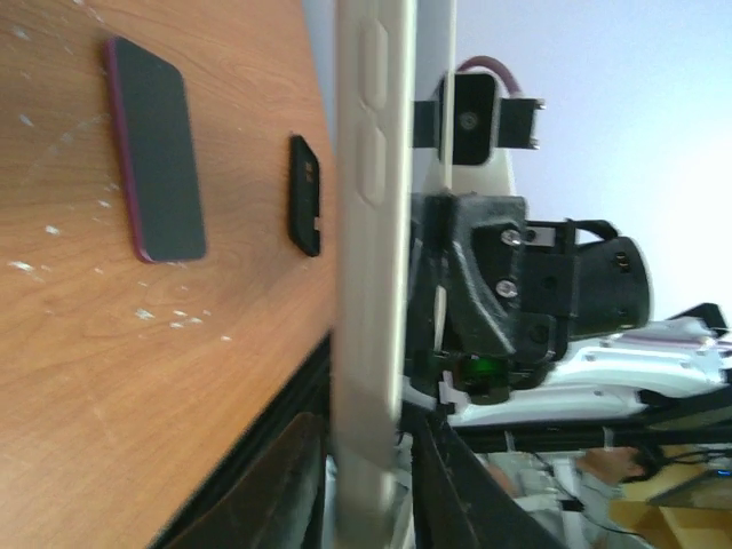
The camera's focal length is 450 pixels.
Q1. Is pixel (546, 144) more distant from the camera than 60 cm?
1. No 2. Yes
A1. 2

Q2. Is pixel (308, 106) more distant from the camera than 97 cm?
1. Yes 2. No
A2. 2

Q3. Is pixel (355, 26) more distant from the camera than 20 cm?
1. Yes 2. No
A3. 2

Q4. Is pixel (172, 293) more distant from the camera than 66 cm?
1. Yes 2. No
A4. 2

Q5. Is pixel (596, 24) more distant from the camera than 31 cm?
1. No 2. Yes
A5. 2

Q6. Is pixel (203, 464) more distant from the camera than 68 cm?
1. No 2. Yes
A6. 1

